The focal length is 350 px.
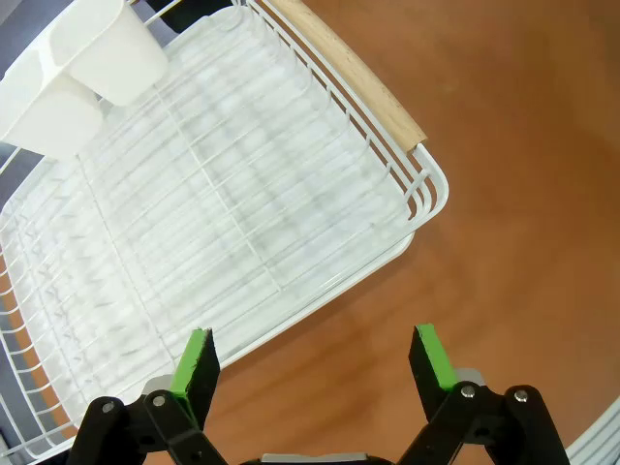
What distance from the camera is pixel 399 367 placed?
275mm

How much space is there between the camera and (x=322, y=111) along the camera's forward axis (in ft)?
1.003

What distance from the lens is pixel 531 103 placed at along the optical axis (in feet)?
0.932

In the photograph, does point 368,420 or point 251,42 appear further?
point 251,42

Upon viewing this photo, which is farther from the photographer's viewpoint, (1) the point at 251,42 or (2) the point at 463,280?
(1) the point at 251,42

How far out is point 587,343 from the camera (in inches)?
9.94

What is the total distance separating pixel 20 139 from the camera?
224 mm

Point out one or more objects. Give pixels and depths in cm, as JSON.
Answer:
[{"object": "table", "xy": [523, 146], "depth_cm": 28.1}, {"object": "white cutlery cup", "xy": [87, 69], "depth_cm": 21.9}]

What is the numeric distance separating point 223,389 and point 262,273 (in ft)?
0.370

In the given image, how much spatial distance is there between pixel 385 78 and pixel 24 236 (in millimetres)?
455

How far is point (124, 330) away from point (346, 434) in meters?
0.232

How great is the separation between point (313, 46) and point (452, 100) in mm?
180

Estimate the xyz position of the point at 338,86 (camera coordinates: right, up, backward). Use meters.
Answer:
(0.027, 0.141, -0.308)

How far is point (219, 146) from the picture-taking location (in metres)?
0.314

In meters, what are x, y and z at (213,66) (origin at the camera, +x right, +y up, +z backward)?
(-0.099, 0.178, -0.326)

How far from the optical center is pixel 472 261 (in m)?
0.277

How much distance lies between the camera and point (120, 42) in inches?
8.50

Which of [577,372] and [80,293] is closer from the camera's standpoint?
[577,372]
